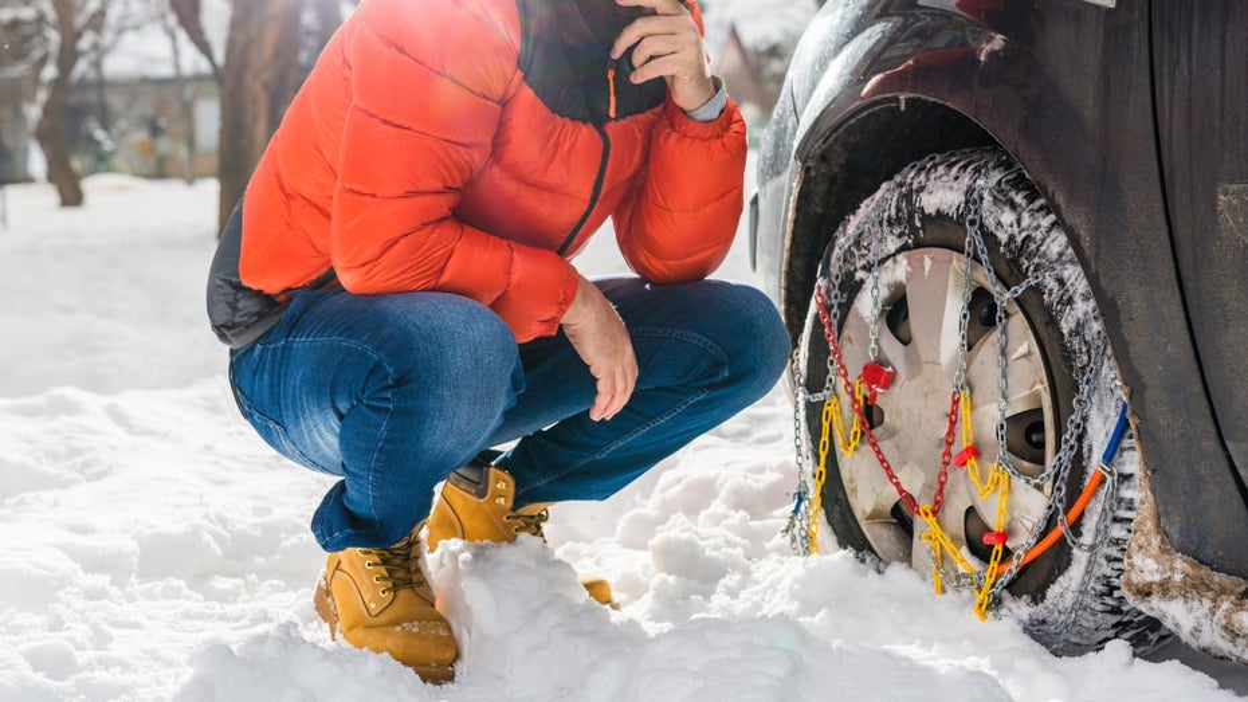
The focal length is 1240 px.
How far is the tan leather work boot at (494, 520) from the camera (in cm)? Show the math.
Opposite edges: (425, 525), (608, 582)
Actual size ≈ 35.2 cm
Apparent size = √((608 − 425)² + (582 − 525)²) = 192 px
Depth = focal length × actual size / apparent size = 1240 × 35.2 / 192 = 227.3 cm
